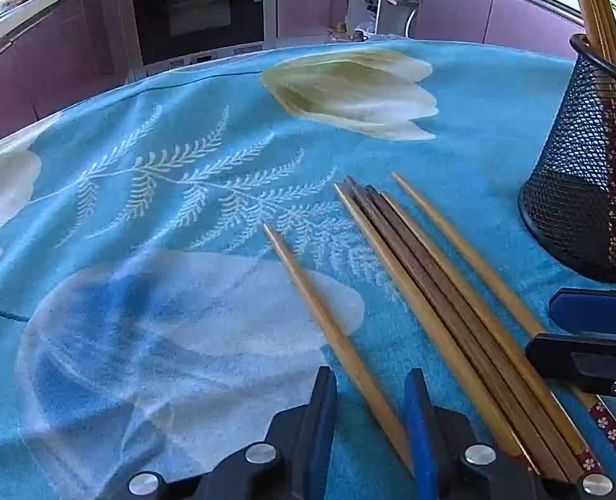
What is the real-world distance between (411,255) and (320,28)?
2464 millimetres

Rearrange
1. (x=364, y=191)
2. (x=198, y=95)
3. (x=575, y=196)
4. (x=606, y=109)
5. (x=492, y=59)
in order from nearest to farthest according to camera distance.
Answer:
(x=606, y=109), (x=575, y=196), (x=364, y=191), (x=198, y=95), (x=492, y=59)

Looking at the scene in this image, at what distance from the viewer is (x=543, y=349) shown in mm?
114

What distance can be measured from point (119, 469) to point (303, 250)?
0.11 meters

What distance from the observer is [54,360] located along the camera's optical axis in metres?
0.13

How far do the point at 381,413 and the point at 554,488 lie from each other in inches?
2.61

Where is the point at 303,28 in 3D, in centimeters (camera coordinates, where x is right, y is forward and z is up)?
(-7.8, 215.9, 138.8)

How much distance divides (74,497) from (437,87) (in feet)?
1.07

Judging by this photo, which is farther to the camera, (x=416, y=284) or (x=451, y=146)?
(x=451, y=146)

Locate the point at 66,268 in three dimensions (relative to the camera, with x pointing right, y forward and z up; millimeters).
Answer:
(-117, 161, -6)

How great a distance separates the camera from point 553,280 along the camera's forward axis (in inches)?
5.97

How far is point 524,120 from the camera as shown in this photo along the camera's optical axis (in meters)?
0.25

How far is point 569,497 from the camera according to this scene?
0.170 feet

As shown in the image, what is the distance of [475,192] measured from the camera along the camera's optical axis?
19.2 cm

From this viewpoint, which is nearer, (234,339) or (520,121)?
(234,339)

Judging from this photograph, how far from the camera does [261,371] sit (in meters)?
0.13

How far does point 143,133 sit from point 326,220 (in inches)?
5.22

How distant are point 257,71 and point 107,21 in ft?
6.88

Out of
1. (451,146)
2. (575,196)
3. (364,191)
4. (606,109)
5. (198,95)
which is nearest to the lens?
(606,109)

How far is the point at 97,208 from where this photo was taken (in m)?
0.19

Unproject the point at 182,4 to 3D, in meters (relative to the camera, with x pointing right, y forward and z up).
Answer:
(-0.775, 1.840, 1.415)

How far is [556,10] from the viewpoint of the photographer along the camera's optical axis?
0.62 meters

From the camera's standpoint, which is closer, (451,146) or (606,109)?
(606,109)
